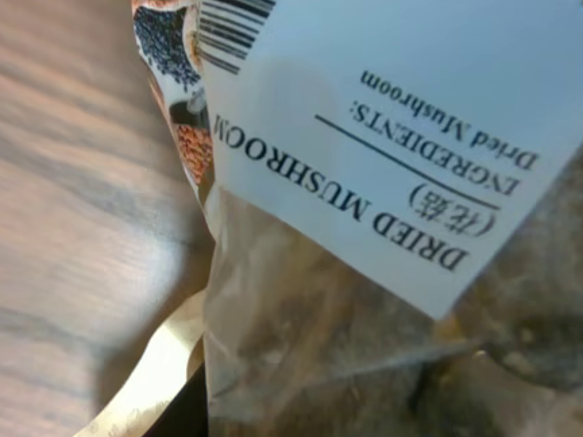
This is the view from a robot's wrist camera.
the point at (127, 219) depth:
13.4 cm
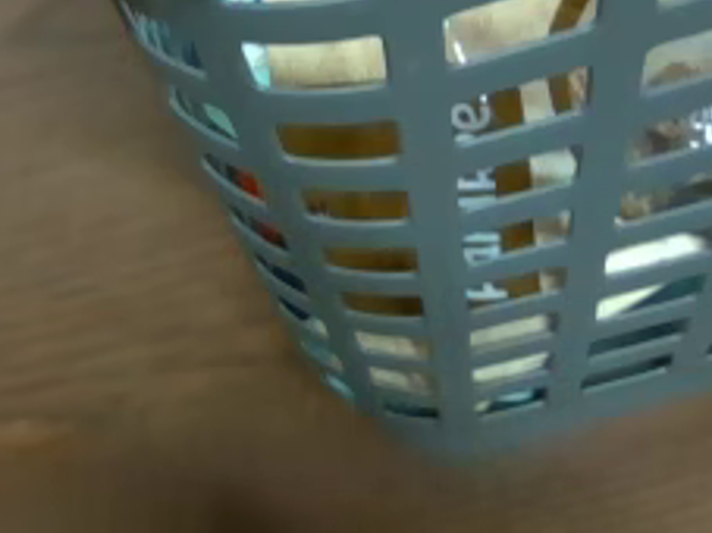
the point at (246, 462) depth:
37.5 cm
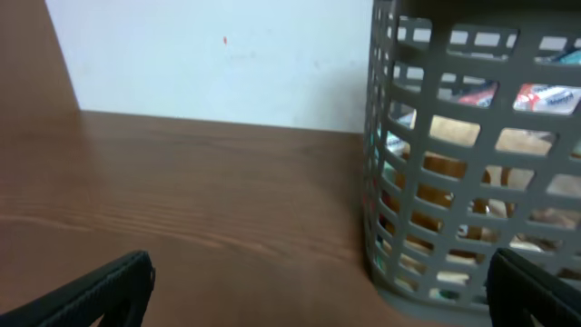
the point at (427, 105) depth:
16.0 cm
